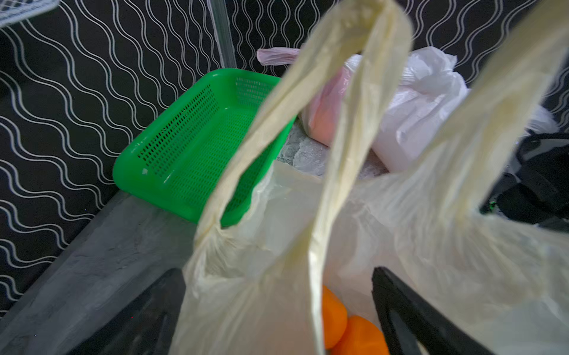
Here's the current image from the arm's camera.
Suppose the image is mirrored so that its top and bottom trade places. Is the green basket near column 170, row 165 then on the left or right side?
left

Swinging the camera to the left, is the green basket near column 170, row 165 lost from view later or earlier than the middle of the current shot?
later

